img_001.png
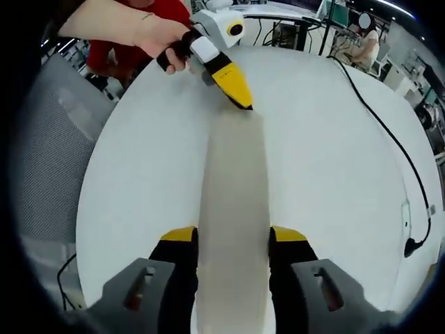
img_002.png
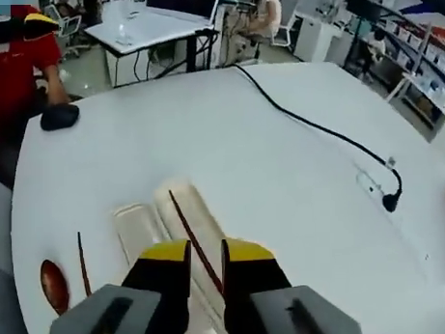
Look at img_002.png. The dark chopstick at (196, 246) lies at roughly 8.7 in from the camera.
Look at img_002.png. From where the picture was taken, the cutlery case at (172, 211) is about 9.7 in away.
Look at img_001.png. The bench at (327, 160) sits 6.1 in from the camera.
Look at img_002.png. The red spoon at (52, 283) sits 5.7 in from the camera.
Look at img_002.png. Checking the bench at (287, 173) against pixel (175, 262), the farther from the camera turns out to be the bench at (287, 173).
